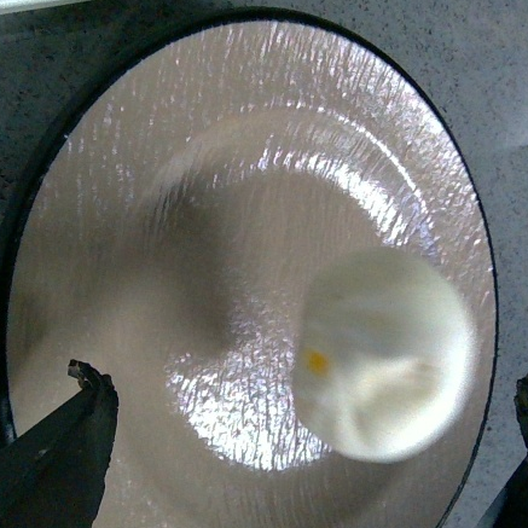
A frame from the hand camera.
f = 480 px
Input: is the gripper right of the plate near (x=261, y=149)
[A] No
[B] Yes
Output: [B]
Input: From what the wrist cam shows, up or down to be dead-on the plate?
[A] down
[B] up
Output: [B]
Input: I'd like the distance from the camera to the plate.
[A] 37.3 cm
[B] 8.6 cm
[C] 17.9 cm
Output: [C]
